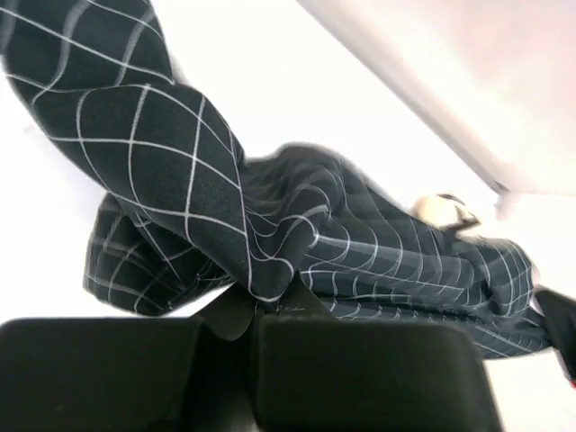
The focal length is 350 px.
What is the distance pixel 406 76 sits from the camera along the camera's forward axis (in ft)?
1.74

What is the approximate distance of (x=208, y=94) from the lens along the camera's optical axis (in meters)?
0.37

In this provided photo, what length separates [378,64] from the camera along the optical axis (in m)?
0.52

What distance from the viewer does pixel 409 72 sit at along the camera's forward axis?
0.51 metres

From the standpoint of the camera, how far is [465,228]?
61.4cm

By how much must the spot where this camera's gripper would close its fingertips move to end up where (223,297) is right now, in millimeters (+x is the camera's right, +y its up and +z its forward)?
(-11, -4, -56)

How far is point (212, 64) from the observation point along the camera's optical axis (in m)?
0.37

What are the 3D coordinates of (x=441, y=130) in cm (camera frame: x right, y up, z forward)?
(29.4, 17.0, 67.5)

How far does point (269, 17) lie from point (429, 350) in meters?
0.45

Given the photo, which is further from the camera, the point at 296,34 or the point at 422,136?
the point at 422,136

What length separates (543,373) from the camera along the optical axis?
80.0 centimetres

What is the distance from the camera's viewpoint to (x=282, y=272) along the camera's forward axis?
0.365 feet

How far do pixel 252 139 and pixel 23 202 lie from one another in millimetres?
231

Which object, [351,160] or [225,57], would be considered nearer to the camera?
[225,57]

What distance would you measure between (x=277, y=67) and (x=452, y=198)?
0.43 metres

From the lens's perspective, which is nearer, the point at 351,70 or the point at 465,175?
the point at 351,70

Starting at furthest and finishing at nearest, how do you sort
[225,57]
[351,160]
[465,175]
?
[465,175] → [351,160] → [225,57]

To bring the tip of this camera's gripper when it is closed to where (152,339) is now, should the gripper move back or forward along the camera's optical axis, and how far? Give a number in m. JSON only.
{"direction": "back", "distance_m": 0.117}

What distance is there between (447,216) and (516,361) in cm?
49.8

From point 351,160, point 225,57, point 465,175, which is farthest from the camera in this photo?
point 465,175

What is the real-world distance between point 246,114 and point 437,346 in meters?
0.40

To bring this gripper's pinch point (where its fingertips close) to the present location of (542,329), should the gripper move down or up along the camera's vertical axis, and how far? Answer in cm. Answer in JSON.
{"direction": "down", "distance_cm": 9.8}

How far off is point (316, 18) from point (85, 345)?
0.49 m

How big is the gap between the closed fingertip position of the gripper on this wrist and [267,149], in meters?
0.30

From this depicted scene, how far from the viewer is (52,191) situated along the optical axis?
0.978 feet

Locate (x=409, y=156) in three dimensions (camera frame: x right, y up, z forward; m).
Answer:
(0.216, 0.112, 0.624)

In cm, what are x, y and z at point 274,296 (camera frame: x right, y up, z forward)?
(-0.4, -2.1, 9.5)
